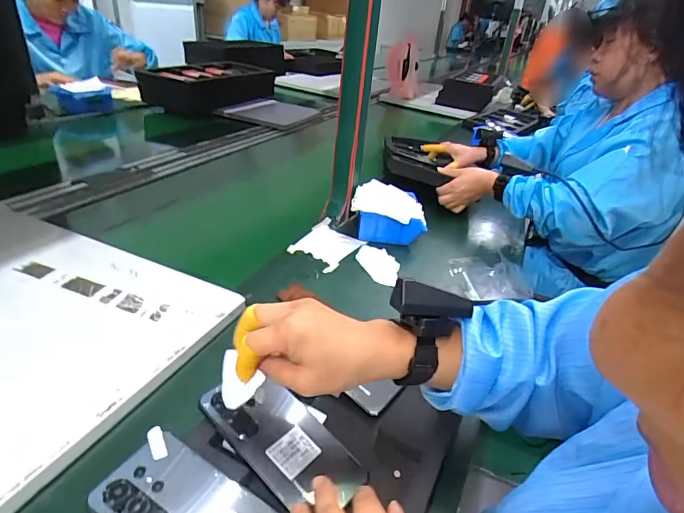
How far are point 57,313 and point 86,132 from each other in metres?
1.07

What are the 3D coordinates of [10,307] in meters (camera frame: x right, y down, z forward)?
(-0.408, 0.063, 0.560)

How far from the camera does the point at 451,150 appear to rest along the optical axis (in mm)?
1126

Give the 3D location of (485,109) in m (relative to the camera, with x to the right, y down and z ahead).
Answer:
(0.854, -0.874, 2.457)

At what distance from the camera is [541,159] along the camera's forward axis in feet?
3.79

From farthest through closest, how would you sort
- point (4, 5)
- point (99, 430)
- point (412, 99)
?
point (412, 99), point (4, 5), point (99, 430)

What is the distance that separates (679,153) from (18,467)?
41.51 inches

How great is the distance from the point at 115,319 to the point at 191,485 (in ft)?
0.88

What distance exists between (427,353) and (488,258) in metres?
0.52

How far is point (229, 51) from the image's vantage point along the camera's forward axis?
1.97 metres

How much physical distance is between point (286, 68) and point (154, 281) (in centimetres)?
193.5

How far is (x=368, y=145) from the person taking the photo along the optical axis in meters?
1.78

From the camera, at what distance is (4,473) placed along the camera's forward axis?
0.38 m

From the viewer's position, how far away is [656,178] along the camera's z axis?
2.548ft

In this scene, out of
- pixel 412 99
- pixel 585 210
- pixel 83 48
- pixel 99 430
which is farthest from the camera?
pixel 412 99

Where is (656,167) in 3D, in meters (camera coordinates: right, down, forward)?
(0.602, -0.171, 0.768)

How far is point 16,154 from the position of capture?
1107 mm

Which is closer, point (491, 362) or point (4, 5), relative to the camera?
point (491, 362)

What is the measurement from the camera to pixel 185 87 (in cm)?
145.7

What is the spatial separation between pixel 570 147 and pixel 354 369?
969 mm

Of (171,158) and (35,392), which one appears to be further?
(171,158)

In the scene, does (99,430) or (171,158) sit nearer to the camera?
(99,430)

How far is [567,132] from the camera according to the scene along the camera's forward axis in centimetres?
111.4
